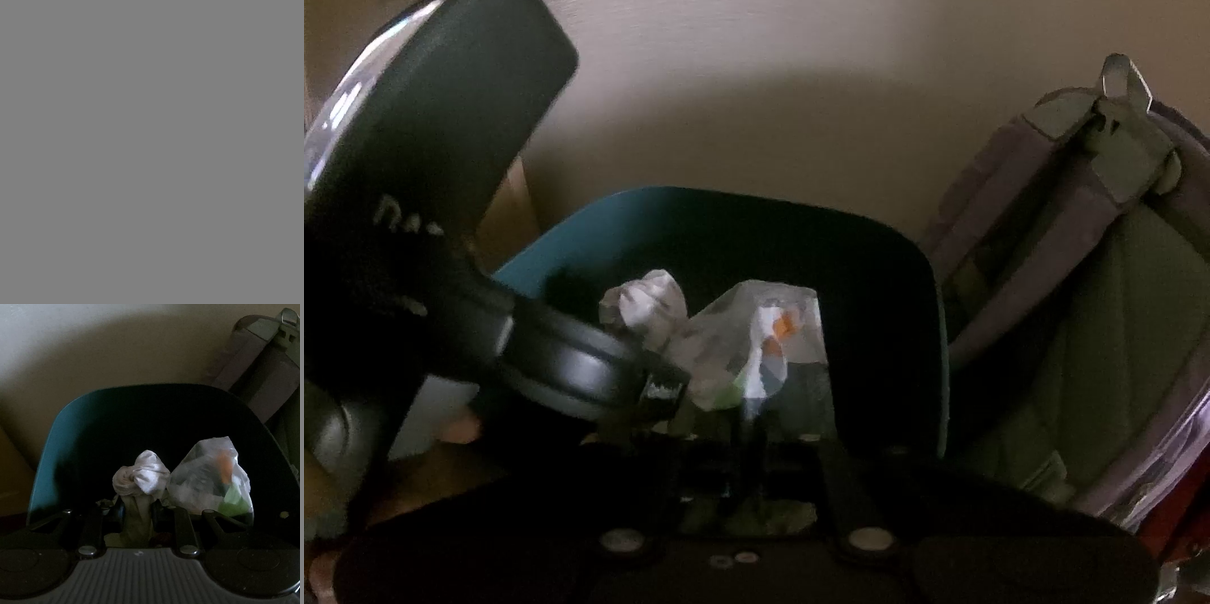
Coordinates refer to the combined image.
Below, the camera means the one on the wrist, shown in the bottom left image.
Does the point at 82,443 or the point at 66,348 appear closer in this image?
the point at 82,443

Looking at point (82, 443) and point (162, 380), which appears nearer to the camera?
point (82, 443)

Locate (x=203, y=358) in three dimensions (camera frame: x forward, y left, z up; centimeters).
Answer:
(37.2, -13.6, 23.6)

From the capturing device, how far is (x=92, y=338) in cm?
30.5

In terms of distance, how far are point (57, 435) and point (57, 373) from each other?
314mm

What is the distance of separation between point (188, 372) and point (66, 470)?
0.38 metres

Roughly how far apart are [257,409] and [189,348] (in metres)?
0.23

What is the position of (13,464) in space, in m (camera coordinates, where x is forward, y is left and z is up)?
(0.455, 0.464, -0.032)

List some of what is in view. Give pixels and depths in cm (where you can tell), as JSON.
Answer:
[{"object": "teal bin", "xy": [52, 451], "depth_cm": 13.3}, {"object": "beige wall", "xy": [94, 350], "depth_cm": 33.0}, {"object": "crumpled white tissue wad", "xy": [145, 474], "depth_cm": 11.1}, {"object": "clear plastic bag", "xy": [204, 479]}, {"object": "grey-purple backpack", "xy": [279, 384]}]

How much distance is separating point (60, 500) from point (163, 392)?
16.6cm

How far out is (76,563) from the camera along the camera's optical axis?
51 mm

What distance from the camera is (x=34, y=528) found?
6.6 cm

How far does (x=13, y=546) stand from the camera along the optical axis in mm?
48

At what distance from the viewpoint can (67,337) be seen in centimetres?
28.9

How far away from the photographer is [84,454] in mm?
209

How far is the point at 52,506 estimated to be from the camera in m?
0.12

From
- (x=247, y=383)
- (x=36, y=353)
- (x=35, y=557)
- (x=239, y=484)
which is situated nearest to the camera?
(x=35, y=557)

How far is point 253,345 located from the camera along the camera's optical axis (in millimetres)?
196
